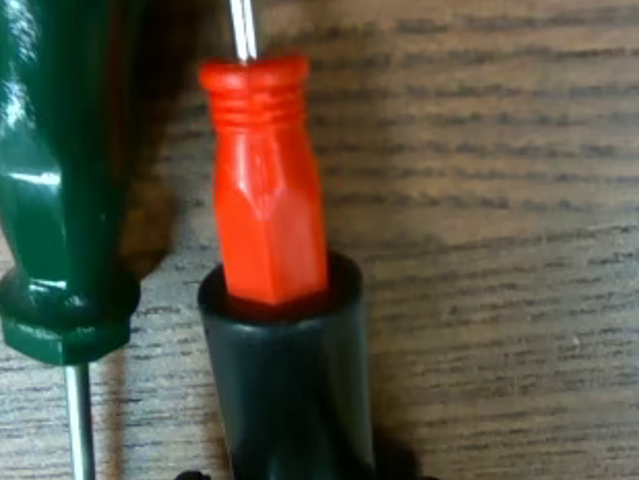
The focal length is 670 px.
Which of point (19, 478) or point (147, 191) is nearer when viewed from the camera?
point (147, 191)

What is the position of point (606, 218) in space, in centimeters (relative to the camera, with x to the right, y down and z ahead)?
(3.3, -0.2, 7.8)

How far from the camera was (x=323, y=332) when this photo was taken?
69 mm

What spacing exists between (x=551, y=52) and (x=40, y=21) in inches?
1.95

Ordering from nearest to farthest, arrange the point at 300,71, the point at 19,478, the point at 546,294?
the point at 300,71 → the point at 546,294 → the point at 19,478

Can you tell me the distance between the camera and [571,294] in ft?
0.273

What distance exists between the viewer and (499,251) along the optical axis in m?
0.081

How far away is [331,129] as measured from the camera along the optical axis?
0.075m

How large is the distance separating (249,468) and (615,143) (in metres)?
0.055

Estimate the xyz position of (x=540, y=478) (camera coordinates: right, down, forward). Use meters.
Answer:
(0.032, 0.035, 0.097)

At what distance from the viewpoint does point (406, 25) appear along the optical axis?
0.230 feet

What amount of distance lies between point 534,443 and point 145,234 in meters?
0.060

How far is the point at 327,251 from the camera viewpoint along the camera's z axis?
7.6cm

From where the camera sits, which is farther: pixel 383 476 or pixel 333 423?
pixel 383 476

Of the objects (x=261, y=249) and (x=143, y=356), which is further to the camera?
(x=143, y=356)

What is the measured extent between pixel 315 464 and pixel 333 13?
0.048m

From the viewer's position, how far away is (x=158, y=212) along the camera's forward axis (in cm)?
8.2

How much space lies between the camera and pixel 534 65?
0.071 metres

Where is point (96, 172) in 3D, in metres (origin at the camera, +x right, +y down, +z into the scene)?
(-0.022, -0.007, 0.065)

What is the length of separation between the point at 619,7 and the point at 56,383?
0.085 m

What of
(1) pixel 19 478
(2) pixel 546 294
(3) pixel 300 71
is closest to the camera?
(3) pixel 300 71

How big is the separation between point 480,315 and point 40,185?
0.054 metres

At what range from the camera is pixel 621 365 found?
0.087 meters
